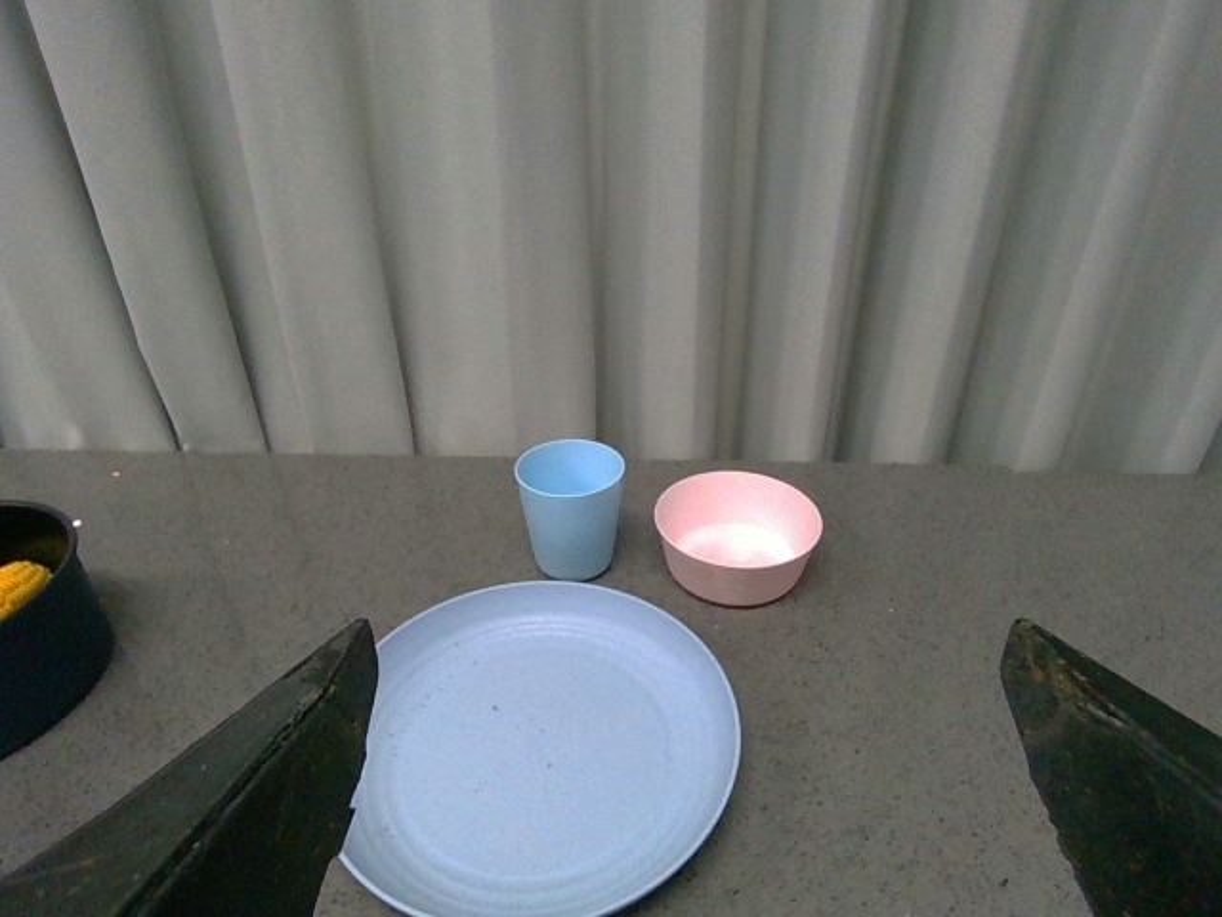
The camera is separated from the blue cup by 569 mm.
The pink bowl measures 112 mm across.
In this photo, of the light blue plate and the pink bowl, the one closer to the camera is the light blue plate.
